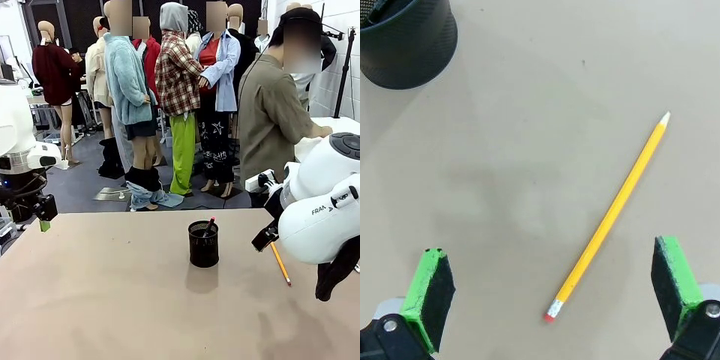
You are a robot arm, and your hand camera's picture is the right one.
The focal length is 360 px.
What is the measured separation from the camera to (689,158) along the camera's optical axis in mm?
264

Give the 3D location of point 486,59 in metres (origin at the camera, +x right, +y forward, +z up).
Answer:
(-0.039, 0.249, 0.088)

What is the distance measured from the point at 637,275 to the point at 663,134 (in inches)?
4.30

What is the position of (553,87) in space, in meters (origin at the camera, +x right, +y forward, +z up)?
(0.010, 0.254, 0.067)

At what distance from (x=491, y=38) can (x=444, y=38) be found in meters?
0.047

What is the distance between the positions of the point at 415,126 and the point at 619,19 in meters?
0.180

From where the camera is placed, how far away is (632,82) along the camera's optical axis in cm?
26.2

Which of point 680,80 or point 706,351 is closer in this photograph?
point 706,351

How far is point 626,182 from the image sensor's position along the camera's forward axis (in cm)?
25.4

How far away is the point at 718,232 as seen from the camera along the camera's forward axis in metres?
0.265

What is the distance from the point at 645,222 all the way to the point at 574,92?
11.0 cm

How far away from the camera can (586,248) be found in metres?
0.250

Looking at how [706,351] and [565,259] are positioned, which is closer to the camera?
[706,351]

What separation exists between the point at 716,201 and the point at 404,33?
0.834 feet

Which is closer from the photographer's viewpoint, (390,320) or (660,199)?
(390,320)

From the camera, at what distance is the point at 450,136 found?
0.243 m

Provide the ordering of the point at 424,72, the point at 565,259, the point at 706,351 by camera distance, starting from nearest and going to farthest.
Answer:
the point at 706,351
the point at 424,72
the point at 565,259

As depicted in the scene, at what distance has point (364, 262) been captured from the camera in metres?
0.230

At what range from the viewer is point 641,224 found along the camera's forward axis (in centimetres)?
25.7

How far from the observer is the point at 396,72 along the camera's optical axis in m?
0.211

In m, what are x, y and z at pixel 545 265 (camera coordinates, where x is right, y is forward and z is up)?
(0.004, 0.246, -0.060)

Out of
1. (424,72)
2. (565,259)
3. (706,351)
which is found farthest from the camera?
(565,259)

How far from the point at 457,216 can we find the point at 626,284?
5.23 inches
